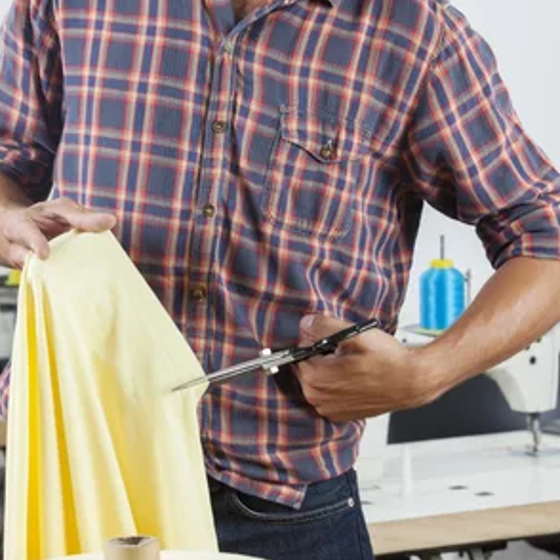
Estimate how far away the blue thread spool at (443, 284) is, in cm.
311.5
